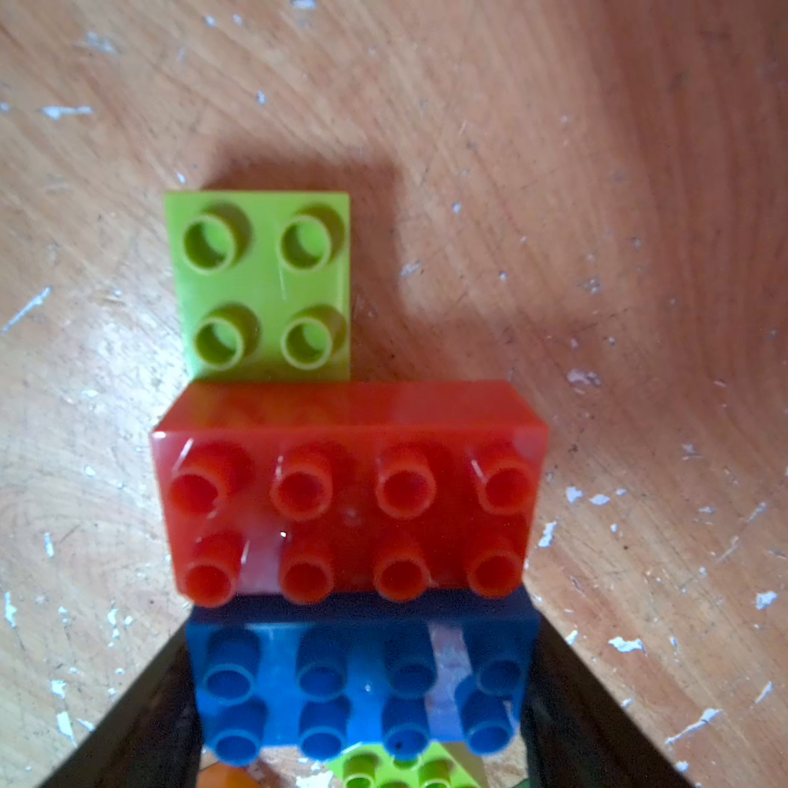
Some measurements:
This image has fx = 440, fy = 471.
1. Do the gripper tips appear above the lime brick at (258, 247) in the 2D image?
no
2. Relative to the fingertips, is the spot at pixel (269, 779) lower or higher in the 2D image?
lower
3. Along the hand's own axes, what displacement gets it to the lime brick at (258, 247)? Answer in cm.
2.0 centimetres to the left, 7.3 centimetres up, 1.7 centimetres forward
